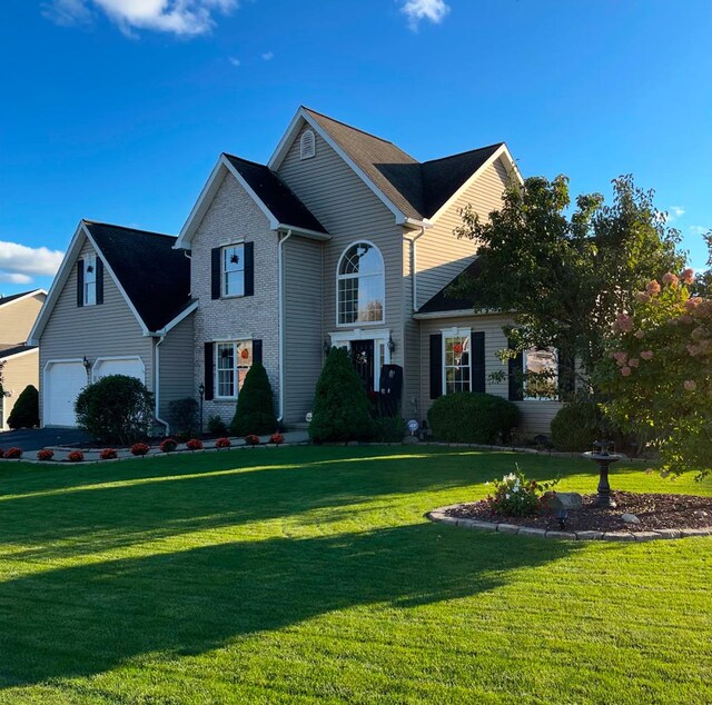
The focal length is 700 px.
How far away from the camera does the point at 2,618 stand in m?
5.06

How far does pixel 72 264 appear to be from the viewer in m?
24.5

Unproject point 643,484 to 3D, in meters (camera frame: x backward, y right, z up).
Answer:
(-10.56, 4.35, -1.99)

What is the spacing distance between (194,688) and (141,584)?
212cm

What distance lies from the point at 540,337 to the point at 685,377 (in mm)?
5425

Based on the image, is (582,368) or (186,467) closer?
(582,368)

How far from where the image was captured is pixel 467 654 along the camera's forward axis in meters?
4.25

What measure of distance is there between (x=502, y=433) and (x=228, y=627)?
12863mm

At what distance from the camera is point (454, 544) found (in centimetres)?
696

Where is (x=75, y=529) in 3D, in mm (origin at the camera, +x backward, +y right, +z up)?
(-8023, -3227, -2038)

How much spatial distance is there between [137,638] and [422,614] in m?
1.95

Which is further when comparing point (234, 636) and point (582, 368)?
point (582, 368)

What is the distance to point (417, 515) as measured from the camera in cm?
836

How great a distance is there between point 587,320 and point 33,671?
8.94 meters

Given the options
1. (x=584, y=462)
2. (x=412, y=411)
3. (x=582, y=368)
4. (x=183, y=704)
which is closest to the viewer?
(x=183, y=704)

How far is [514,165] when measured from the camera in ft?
73.4

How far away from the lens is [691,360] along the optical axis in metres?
6.00

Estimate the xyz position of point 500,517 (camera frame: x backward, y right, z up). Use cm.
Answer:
(-796, 164, -188)

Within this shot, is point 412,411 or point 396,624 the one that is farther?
point 412,411

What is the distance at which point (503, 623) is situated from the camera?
4773mm

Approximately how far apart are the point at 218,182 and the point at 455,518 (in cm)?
1675

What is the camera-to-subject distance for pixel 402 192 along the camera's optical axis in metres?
20.5

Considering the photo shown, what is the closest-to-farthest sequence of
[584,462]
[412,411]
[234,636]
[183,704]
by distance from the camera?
[183,704] → [234,636] → [584,462] → [412,411]
